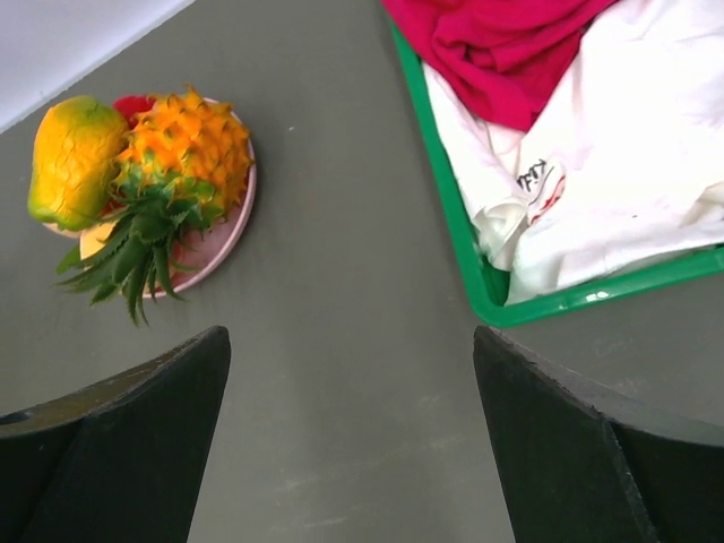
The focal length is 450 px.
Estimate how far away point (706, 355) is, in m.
0.262
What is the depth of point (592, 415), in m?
0.077
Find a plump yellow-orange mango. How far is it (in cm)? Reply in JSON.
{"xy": [82, 132], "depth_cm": 33.3}
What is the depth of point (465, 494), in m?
0.293
